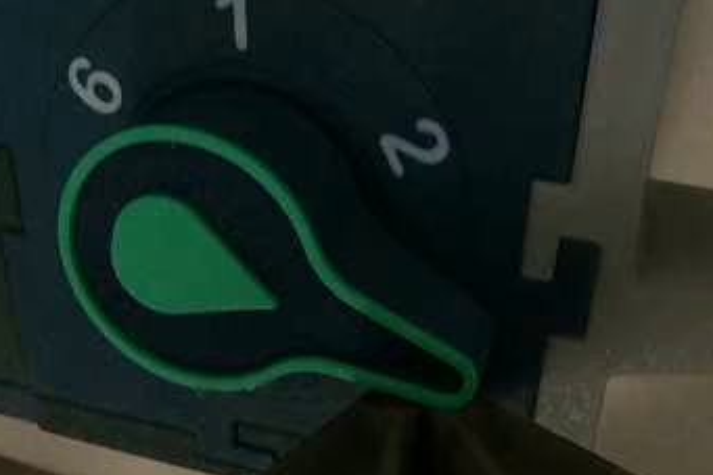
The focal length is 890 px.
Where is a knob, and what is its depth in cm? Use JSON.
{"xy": [197, 260], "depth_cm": 12.5}
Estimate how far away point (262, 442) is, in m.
0.167
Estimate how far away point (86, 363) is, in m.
0.172
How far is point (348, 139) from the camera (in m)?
0.133
